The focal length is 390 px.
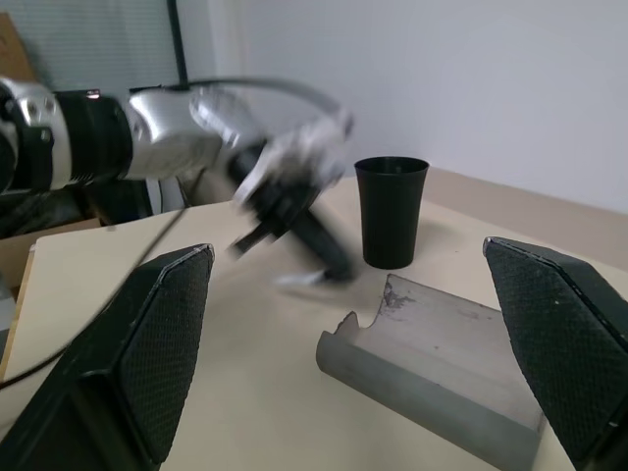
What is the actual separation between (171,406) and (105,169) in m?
0.25

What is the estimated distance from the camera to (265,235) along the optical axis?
0.33 metres

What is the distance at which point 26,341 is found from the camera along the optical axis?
35.8cm

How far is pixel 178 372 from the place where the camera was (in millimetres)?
75

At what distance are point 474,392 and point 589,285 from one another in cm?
23.3

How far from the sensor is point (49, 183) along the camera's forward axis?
250 mm

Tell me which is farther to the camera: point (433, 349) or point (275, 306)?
point (275, 306)

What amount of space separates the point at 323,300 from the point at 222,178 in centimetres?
15.8

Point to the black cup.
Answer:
[391, 211]

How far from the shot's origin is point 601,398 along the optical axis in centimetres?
6.2

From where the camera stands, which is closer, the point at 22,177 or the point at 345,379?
the point at 22,177

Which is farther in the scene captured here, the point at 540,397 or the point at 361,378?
the point at 361,378

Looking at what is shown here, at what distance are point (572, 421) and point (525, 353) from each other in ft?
0.05

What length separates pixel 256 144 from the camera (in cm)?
31.3

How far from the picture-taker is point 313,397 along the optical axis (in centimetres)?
27.7

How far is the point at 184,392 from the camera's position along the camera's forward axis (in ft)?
0.26

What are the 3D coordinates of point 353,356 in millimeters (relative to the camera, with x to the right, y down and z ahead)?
(33, 92, 290)

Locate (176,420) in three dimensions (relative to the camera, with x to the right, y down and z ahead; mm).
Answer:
(-26, 36, 73)
